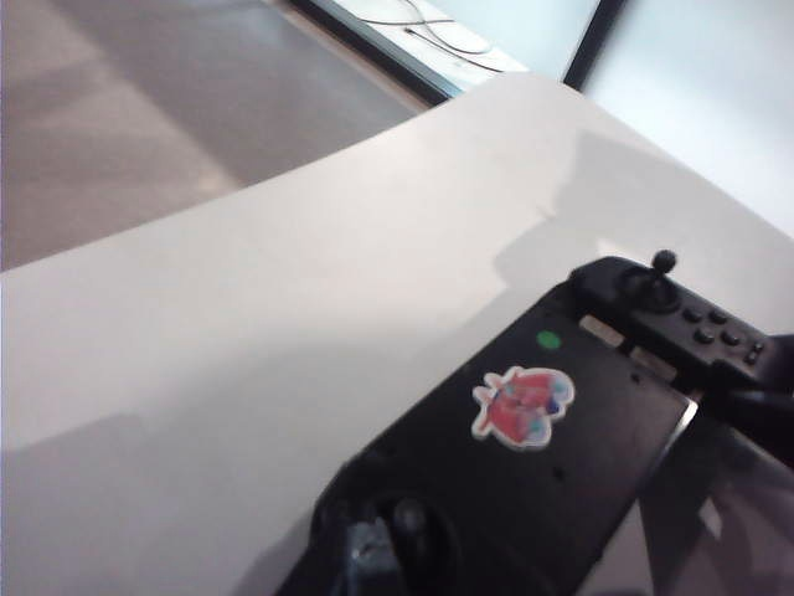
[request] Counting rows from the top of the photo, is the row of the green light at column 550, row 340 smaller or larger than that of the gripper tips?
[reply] smaller
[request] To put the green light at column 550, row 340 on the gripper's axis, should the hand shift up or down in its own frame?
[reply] down
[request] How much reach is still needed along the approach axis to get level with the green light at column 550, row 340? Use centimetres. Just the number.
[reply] 15.2
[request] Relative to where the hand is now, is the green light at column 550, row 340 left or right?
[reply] right
